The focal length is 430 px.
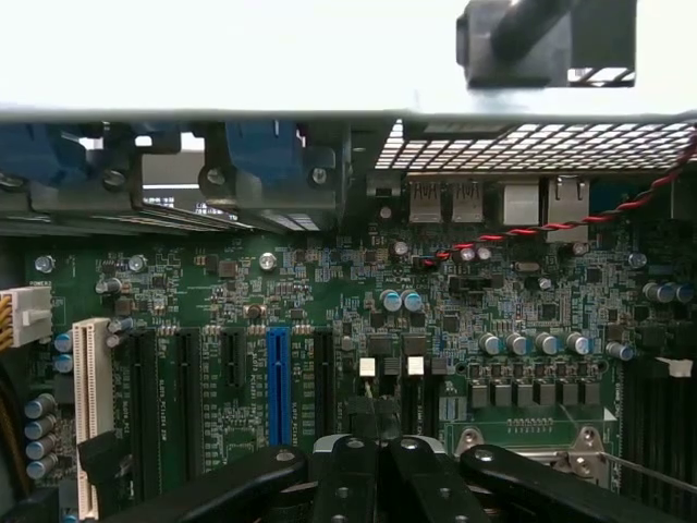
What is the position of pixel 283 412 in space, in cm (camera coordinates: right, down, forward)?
(-2.8, 6.4, 19.0)

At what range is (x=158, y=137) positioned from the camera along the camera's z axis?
0.082m

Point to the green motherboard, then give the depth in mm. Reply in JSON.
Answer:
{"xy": [327, 294], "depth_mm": 196}

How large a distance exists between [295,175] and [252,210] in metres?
0.015

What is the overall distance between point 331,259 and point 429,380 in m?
0.071

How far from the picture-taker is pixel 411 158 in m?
0.141

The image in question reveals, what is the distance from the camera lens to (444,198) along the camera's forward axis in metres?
0.182

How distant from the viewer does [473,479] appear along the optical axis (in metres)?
0.093

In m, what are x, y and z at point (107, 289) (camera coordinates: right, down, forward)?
(-0.103, 0.010, 0.182)

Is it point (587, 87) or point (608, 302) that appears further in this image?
point (608, 302)

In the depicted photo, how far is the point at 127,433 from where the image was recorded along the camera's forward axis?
7.70 inches

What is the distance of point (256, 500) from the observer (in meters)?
0.084

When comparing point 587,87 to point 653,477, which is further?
point 653,477

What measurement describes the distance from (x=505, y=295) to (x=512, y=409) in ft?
0.175

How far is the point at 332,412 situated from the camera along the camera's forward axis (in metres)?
0.195

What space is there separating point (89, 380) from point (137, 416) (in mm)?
26

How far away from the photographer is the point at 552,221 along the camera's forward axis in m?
0.167
